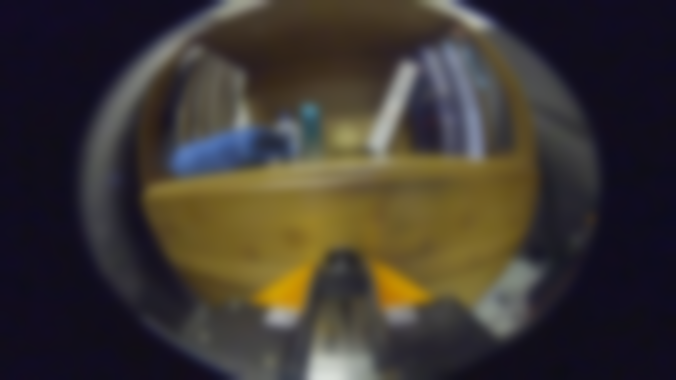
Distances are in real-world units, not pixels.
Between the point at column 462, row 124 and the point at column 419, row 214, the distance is 222 mm.
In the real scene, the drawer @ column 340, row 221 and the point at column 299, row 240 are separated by 38 mm, point to point.
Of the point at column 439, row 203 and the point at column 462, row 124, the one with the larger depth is the point at column 462, row 124.
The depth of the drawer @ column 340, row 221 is 135 mm.
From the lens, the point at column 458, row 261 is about 143 mm away.
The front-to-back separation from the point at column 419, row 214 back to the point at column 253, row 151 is 73 mm.
